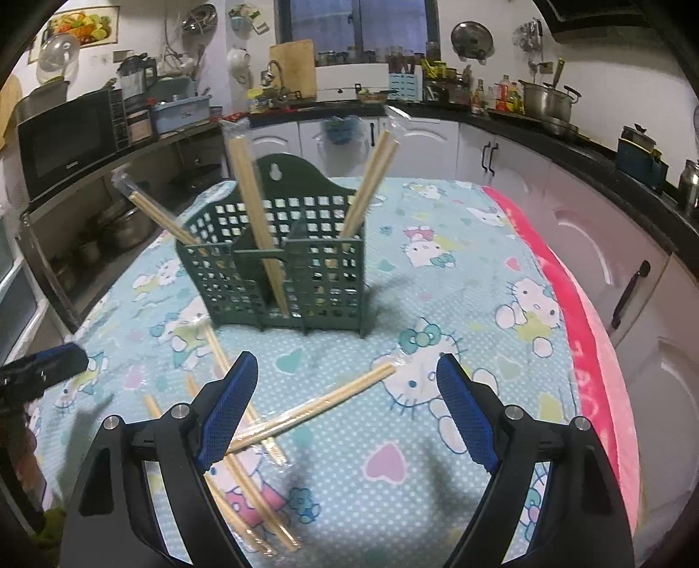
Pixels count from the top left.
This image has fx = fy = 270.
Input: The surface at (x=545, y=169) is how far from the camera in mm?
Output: 461
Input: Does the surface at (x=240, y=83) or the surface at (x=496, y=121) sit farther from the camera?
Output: surface at (x=240, y=83)
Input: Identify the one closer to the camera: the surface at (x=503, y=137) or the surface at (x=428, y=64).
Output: surface at (x=503, y=137)
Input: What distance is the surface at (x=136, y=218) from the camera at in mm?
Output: 737
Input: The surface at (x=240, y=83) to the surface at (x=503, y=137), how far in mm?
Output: 1664
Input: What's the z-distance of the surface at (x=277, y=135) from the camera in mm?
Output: 1211
